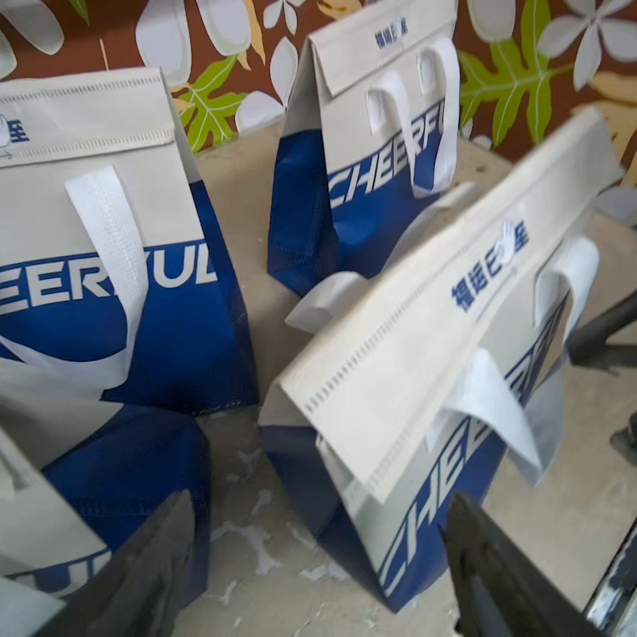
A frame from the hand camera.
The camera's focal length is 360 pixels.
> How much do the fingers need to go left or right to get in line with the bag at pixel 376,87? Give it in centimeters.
right 4
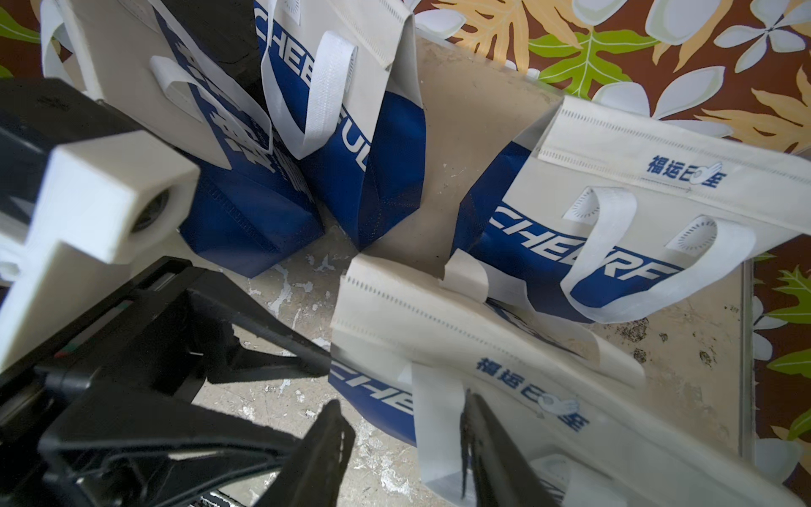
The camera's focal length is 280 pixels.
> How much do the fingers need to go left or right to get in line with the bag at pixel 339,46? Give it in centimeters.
left 5
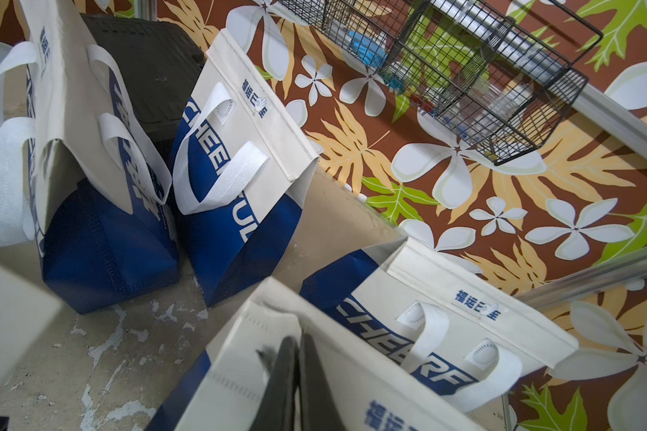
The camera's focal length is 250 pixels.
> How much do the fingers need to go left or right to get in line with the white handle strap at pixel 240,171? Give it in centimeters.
left 5
